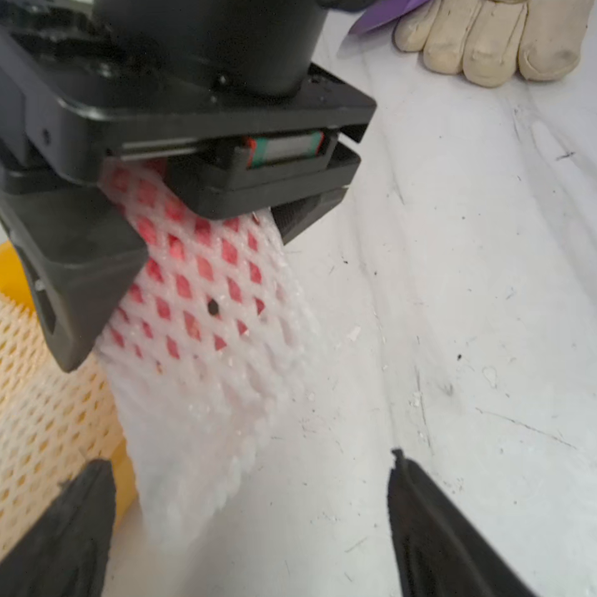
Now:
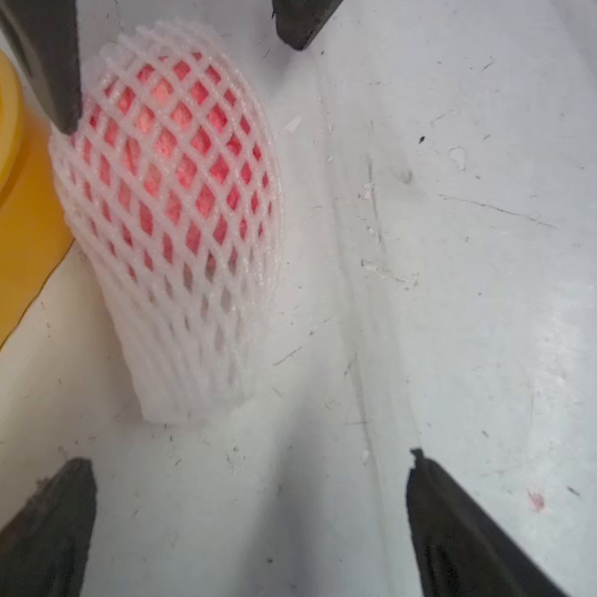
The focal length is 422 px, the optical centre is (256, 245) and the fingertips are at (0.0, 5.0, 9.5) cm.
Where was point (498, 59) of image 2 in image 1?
[518, 291]
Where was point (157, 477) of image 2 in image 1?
out of view
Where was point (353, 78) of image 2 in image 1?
[401, 298]
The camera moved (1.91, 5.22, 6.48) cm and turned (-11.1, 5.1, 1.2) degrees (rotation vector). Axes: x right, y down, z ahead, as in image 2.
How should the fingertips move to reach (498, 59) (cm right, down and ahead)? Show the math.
Match in image 1: (518, 291)
Lens distortion: small, but non-square pixels can throw off triangulation
Depth ≈ 19.0 cm
Right of the camera ≈ 10.9 cm
Down from the camera ≈ -7.9 cm
Offset = (right, down, depth) − fingertips = (10.9, -7.9, 19.0) − (0.0, 5.0, 9.5) = (10.9, -12.9, 9.5) cm
Between the fingers? no
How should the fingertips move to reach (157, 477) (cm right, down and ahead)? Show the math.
Match in image 1: out of view, so can't triangulate
Depth ≈ 16.0 cm
Right of the camera ≈ -3.8 cm
Down from the camera ≈ 8.3 cm
Offset = (right, down, depth) − fingertips = (-3.8, 8.3, 16.0) − (0.0, 5.0, 9.5) = (-3.8, 3.3, 6.5) cm
Between the fingers? no
